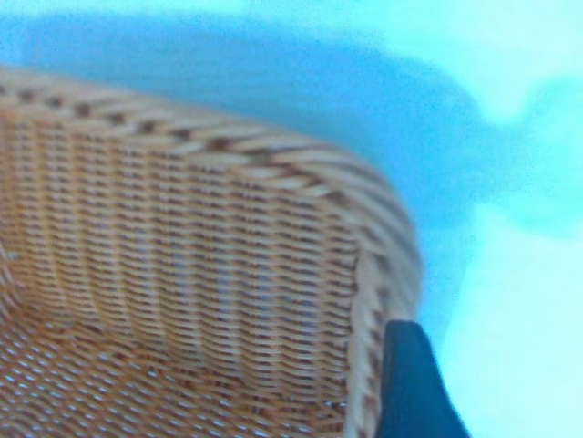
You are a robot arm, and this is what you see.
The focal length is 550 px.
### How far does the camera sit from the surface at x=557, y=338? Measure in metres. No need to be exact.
0.23 m

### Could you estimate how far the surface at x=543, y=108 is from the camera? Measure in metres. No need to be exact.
0.19 m

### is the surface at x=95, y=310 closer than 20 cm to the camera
No

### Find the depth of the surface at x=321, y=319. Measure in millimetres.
248 mm

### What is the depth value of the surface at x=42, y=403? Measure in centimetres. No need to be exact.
28 cm

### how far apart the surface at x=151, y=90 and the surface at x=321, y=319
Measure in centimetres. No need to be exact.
13 cm

